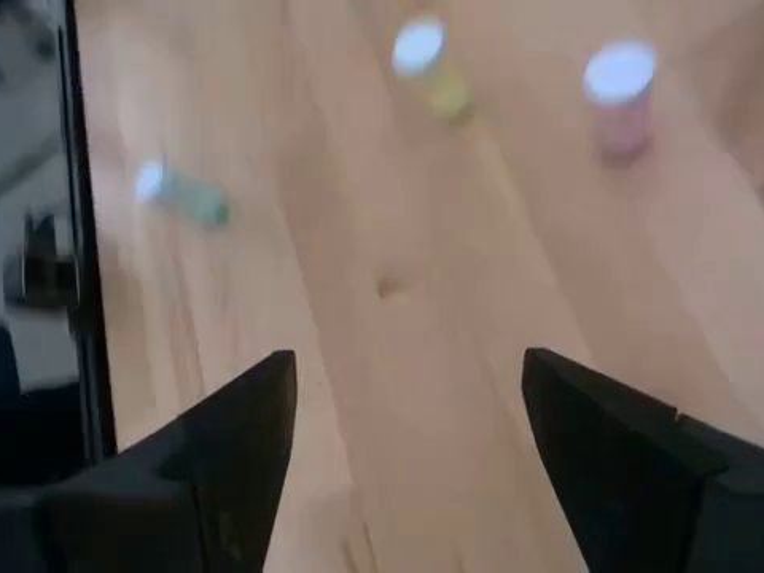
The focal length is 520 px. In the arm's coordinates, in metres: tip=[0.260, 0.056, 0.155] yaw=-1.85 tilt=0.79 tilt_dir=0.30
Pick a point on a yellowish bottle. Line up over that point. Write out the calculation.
Yellowish bottle: pixel (424, 66)
Where the gripper would land: (554, 406)
Offset right in the image: about -0.034 m
Offset up in the image: about 0.160 m
Image right, in the arm's axes = (cos(yaw), sin(yaw)) = (cos(-1.85), sin(-1.85)) = (-0.276, -0.961)
Image up, in the arm's axes = (-sin(yaw), cos(yaw)) = (0.961, -0.276)
Move = offset right * image right + offset up * image up = -0.034 * (-0.276, -0.961) + 0.160 * (0.961, -0.276) = (0.163, -0.011) m
New position = tip + move = (0.260, 0.056) + (0.163, -0.011) = (0.423, 0.045) m
Distance to move = sqrt(0.163^2 + (-0.011)^2) = 0.163 m
Lined up before the move (within 0.02 m)? 0.163 >= 0.02, so no
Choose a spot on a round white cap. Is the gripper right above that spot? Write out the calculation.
Round white cap: pixel (152, 180)
Where the gripper would land: (554, 406)
Offset right in the image: about -0.217 m
Offset up in the image: about 0.139 m
Image right, in the arm's axes = (cos(yaw), sin(yaw)) = (cos(-1.85), sin(-1.85)) = (-0.276, -0.961)
Image up, in the arm's axes = (-sin(yaw), cos(yaw)) = (0.961, -0.276)
Move = offset right * image right + offset up * image up = -0.217 * (-0.276, -0.961) + 0.139 * (0.961, -0.276) = (0.193, 0.170) m
New position = tip + move = (0.260, 0.056) + (0.193, 0.170) = (0.453, 0.226) m
Distance to move = sqrt(0.193^2 + 0.170^2) = 0.257 m
Lined up (within 0.02 m)? 0.257 >= 0.02, so no
